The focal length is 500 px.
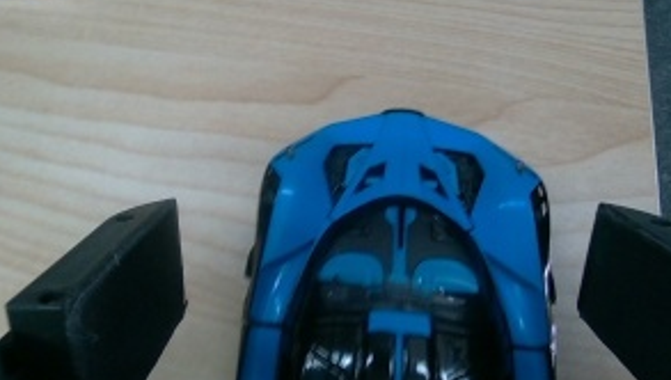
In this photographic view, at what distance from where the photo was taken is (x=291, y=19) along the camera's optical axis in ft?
0.573

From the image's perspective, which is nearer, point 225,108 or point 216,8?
point 225,108

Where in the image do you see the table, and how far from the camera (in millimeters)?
[76,113], 161 millimeters

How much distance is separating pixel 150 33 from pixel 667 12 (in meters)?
1.091

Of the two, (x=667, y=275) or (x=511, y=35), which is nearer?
(x=667, y=275)

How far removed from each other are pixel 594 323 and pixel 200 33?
14.9 cm

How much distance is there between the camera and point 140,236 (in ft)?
0.263

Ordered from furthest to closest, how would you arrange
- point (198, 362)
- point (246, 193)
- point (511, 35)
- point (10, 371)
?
point (511, 35) > point (246, 193) > point (198, 362) > point (10, 371)

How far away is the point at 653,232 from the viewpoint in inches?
3.18

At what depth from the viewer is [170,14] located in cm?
17.9

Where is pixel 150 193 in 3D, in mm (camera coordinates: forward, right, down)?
(146, -55, 1)

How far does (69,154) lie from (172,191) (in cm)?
3.7

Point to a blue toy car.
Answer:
(404,310)

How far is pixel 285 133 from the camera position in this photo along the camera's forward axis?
153 millimetres

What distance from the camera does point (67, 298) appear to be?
0.204 ft

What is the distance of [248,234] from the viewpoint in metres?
0.138

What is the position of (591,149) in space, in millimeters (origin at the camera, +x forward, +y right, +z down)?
(145, 74, -12)

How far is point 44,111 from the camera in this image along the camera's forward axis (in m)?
0.162

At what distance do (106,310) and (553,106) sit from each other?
136 mm
